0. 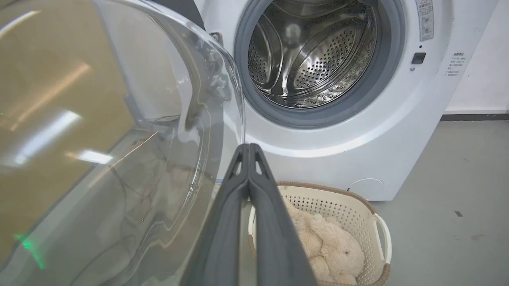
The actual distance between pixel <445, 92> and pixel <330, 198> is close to 36 cm.
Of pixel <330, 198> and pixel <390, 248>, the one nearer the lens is pixel <390, 248>.
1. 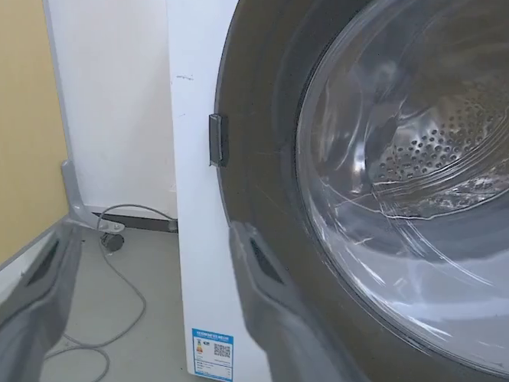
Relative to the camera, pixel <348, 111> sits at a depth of 47 cm.
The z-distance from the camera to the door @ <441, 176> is 50 cm.
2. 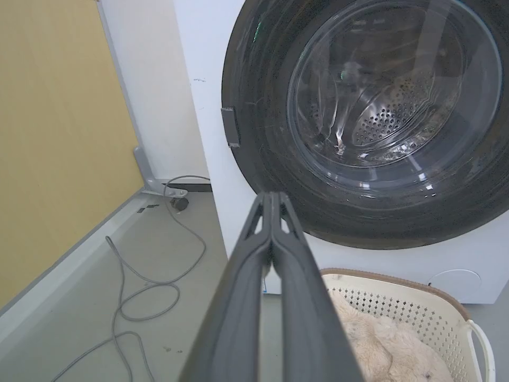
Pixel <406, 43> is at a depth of 35 cm.
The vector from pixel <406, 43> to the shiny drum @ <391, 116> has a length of 11 cm.
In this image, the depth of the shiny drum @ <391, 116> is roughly 42 cm.
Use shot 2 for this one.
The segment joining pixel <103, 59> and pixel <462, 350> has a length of 124 cm.
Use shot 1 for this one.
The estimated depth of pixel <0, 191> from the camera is 82 cm.
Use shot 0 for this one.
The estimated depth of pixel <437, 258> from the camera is 50 cm.
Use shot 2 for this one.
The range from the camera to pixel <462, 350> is 40 cm.
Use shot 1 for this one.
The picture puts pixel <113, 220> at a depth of 120 cm.
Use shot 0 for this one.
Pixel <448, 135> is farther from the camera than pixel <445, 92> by 51 cm.
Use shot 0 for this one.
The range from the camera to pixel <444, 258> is 50 cm.
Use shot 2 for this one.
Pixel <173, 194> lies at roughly 114 cm from the camera.
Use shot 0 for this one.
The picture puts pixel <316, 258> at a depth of 45 cm.
